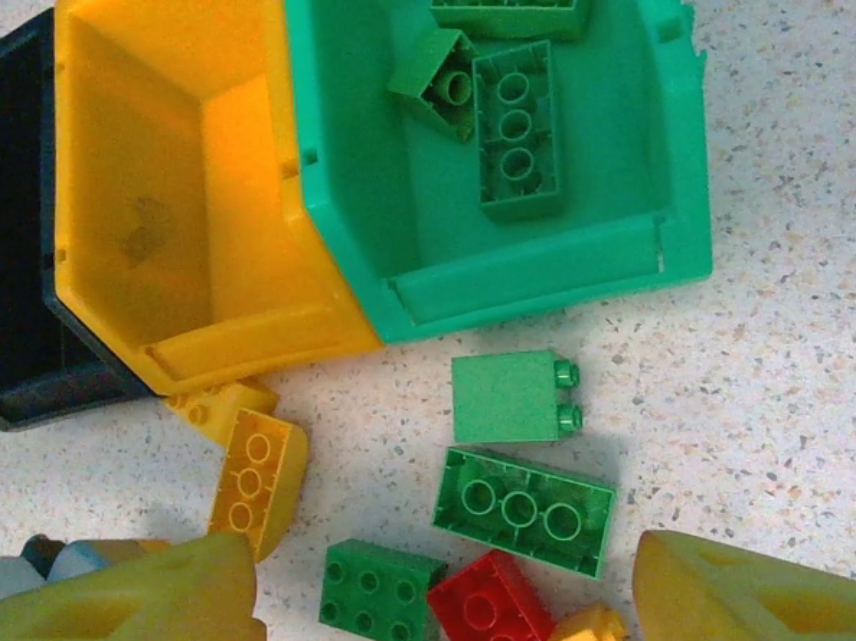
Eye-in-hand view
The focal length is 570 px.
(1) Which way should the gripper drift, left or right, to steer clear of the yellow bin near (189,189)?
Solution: right
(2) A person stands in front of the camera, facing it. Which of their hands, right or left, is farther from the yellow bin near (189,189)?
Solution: left
